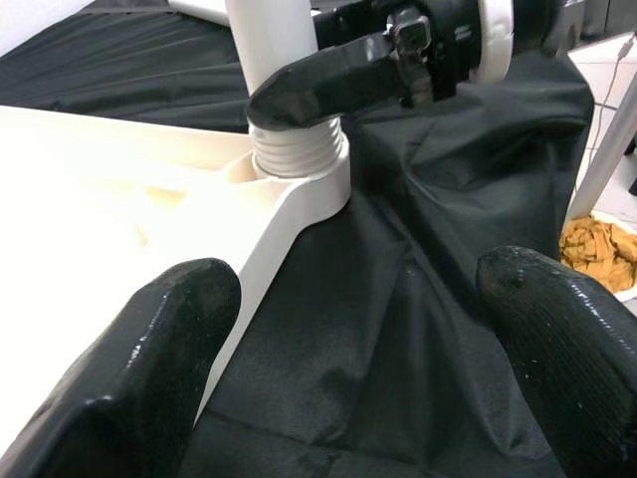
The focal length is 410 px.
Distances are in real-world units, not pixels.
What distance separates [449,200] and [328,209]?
6.4cm

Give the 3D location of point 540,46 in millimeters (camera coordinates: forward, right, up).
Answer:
(161, 85, 78)

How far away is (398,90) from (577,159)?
0.158 m

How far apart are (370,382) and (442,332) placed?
3.6 centimetres

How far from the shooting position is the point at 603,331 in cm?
6.1

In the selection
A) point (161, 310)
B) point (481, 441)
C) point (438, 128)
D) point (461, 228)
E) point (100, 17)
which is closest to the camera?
point (161, 310)

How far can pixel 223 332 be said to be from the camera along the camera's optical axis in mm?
92

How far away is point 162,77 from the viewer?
1.151ft

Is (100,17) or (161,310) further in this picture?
(100,17)

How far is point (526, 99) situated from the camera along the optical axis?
0.257 meters

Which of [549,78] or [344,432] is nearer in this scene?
[344,432]

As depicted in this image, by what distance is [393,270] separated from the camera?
186 millimetres

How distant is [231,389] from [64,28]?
0.534 metres

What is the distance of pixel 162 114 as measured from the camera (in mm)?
314

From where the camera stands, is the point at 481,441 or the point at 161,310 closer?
the point at 161,310

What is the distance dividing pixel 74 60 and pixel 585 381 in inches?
20.45

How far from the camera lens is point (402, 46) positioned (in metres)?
0.148

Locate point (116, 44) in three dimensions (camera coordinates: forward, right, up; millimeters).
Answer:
(426, -228, 210)

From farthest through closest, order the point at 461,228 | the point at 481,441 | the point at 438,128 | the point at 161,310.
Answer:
the point at 438,128
the point at 461,228
the point at 481,441
the point at 161,310

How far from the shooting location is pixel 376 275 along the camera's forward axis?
186mm

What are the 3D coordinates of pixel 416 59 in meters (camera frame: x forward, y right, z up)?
(0.151, 0.033, 0.068)

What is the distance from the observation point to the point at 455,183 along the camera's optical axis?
8.70 inches

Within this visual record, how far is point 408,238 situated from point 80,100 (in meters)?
0.331
